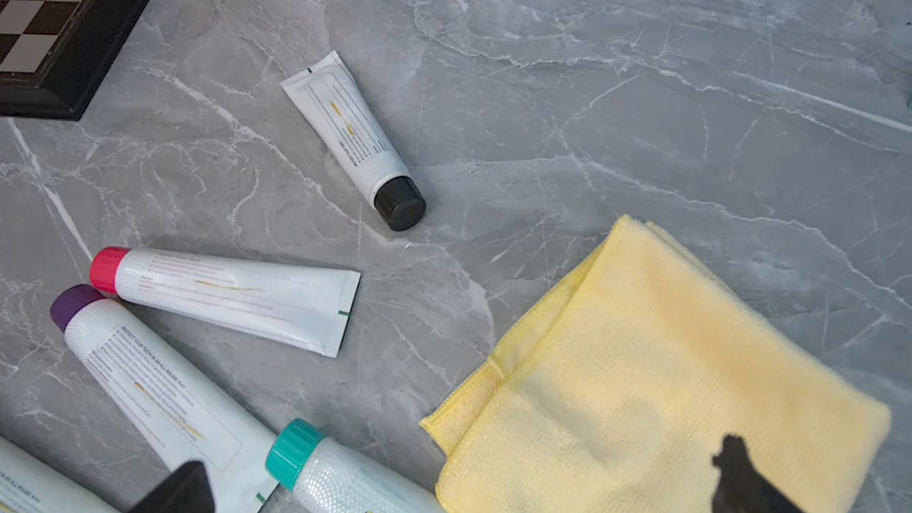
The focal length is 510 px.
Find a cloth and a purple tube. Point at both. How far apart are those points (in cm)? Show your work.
Cloth: at (656, 382), depth: about 25.8 cm
Purple tube: at (162, 390), depth: about 28.4 cm
Difference in the image plane: about 26.5 cm
Depth difference = 28.4 - 25.8 = 2.6 cm
Total distance = sqrt(difference in the image plane^2 + depth difference^2) = sqrt(26.5^2 + 2.6^2) = 26.6 cm
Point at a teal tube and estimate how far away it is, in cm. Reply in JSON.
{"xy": [380, 508], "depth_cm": 23.8}
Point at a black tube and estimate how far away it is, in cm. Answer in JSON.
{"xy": [353, 132], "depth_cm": 34.1}
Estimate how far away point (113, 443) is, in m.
0.29
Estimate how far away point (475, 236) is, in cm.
32.3
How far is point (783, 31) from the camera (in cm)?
36.5
